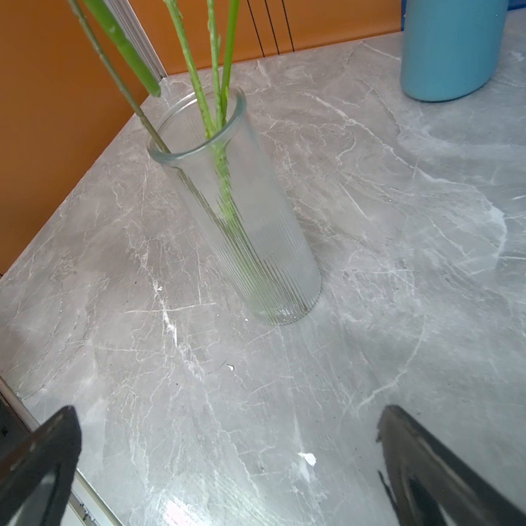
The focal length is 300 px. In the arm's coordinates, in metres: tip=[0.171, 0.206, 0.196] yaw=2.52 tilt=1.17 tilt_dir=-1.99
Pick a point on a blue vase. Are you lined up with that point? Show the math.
Blue vase: at (453, 18)
Spot straight below the gripper: (329, 464)
Offset right in the image ≈ 0.211 m
Offset up in the image ≈ 0.343 m
Image right, in the arm's axes = (cos(yaw), sin(yaw)) = (cos(2.52), sin(2.52)) = (-0.813, 0.582)
Image up, in the arm's axes = (-sin(yaw), cos(yaw)) = (-0.582, -0.813)
Move = offset right · image right + offset up · image up = 0.211 · (-0.813, 0.582) + 0.343 · (-0.582, -0.813) = (-0.371, -0.156) m
Goal = tip + move = (0.171, 0.206) + (-0.371, -0.156) = (-0.200, 0.050) m
Distance to move = √((-0.371)² + (-0.156)²) = 0.402 m
Lined up (within 0.02 m)? 0.402 ≥ 0.02, so no
